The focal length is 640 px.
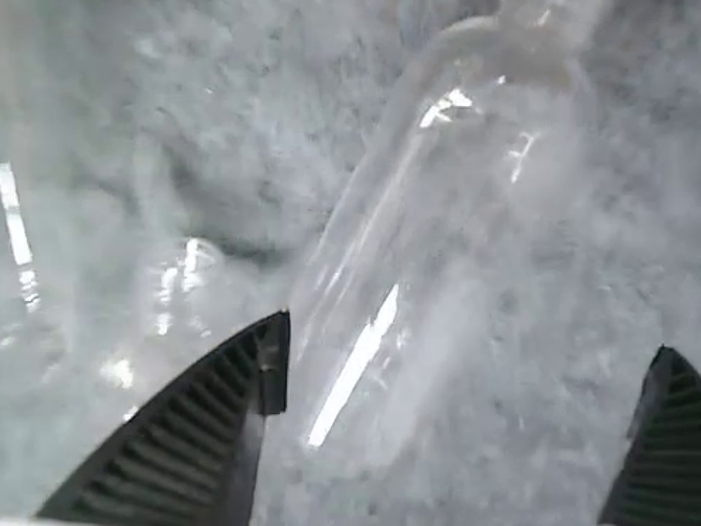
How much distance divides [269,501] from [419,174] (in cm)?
11.4

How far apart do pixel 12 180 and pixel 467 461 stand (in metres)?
0.15

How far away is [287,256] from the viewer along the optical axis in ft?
0.55

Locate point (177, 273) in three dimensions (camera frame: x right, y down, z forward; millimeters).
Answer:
(-46, 3, 172)

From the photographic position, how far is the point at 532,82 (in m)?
0.14

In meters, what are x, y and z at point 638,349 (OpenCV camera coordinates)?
(0.077, 0.023, 0.172)

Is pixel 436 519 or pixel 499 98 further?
pixel 436 519

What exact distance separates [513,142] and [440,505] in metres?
0.11

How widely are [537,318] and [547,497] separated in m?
0.06

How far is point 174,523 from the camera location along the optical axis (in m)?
0.08

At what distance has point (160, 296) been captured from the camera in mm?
175

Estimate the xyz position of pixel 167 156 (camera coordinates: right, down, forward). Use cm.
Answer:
(-4.6, -2.7, 15.9)

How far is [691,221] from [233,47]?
11.9cm

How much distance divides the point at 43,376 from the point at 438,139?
0.434ft

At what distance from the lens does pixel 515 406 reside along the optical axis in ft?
0.59

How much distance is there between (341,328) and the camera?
17.5cm

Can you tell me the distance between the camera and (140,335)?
18.1cm

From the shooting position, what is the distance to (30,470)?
0.20 metres

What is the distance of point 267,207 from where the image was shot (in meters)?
0.16

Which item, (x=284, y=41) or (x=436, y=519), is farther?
(x=436, y=519)
